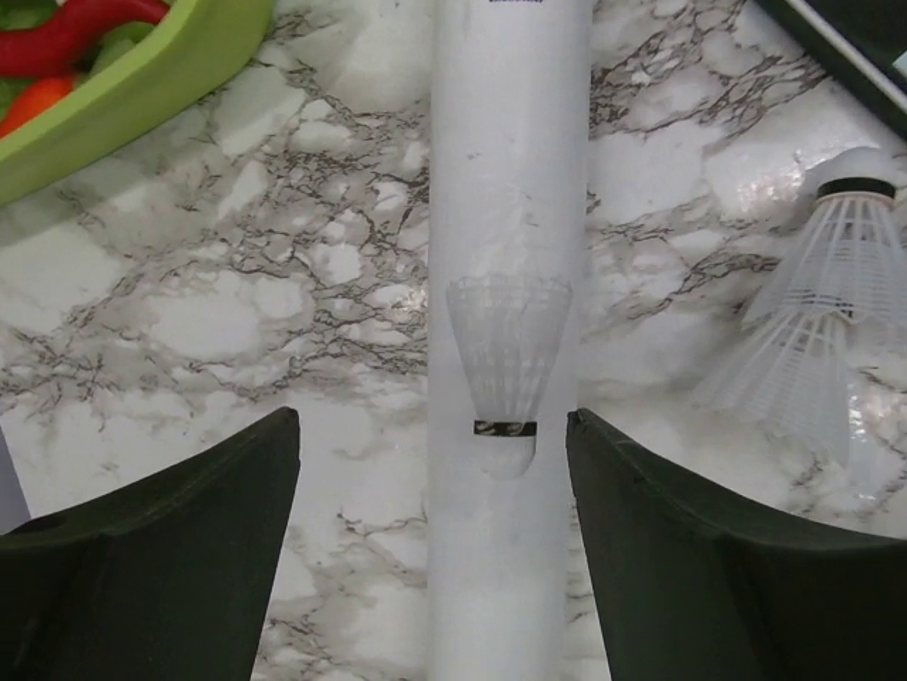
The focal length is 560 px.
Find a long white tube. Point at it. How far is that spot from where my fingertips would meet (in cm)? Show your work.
Where the fingertips would meet: pixel (433, 417), depth ≈ 14.9 cm
Long white tube: pixel (512, 57), depth ≈ 20.2 cm
Forward = object depth - fingertip depth = 20.2 - 14.9 = 5.3 cm
Right of the fingertips ≈ 2.6 cm
Down from the fingertips ≈ -12.5 cm
Distance = √(forward² + right² + down²) = √(5.3² + 2.6² + (-12.5)²) = 13.8 cm
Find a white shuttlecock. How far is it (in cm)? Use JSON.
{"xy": [845, 266], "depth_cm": 21.0}
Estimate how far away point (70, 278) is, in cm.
35.4
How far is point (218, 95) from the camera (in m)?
0.31
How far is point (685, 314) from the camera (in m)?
0.26
